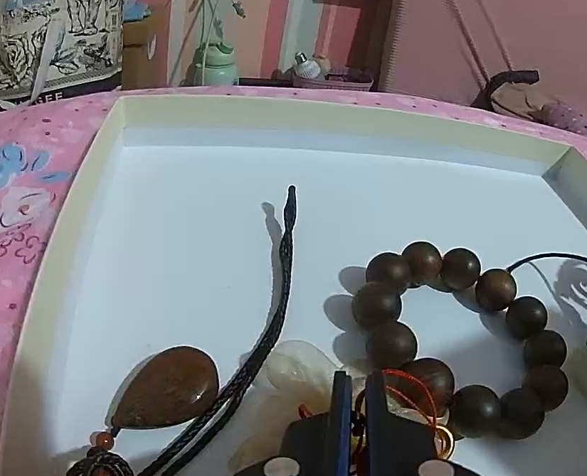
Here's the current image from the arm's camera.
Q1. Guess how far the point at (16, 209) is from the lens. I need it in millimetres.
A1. 194 mm

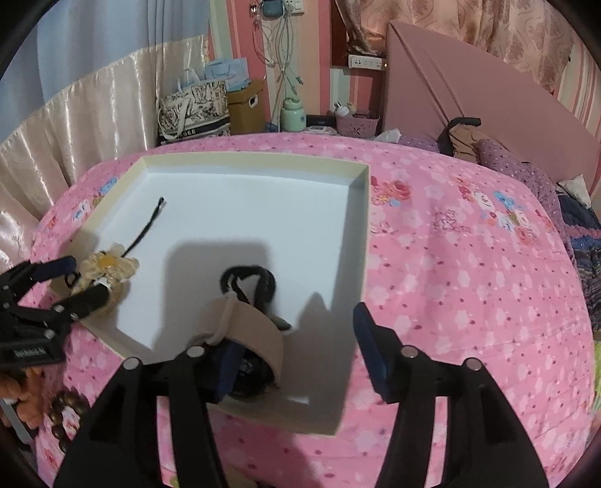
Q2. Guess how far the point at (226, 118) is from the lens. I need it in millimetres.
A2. 683 mm

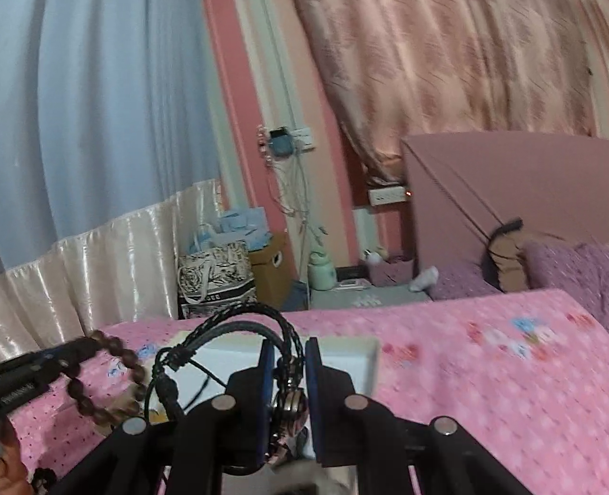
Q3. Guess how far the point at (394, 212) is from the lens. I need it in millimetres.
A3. 1155 mm

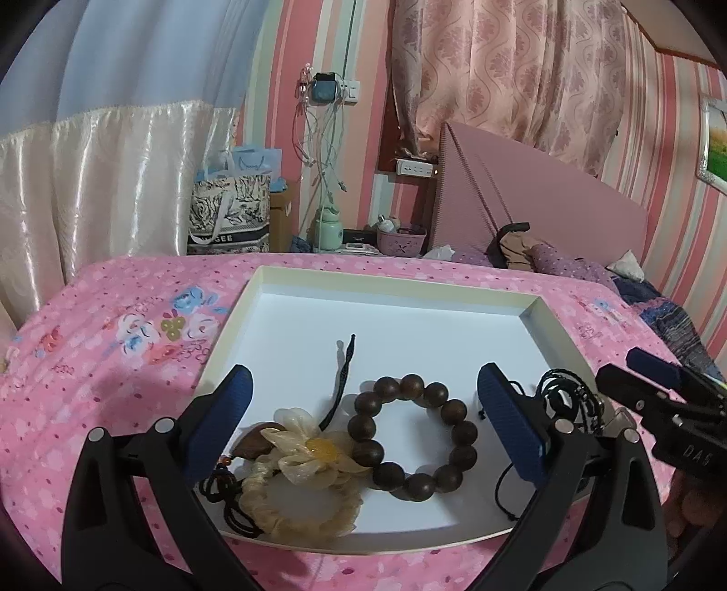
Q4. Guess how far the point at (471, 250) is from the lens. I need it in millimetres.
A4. 1097 mm

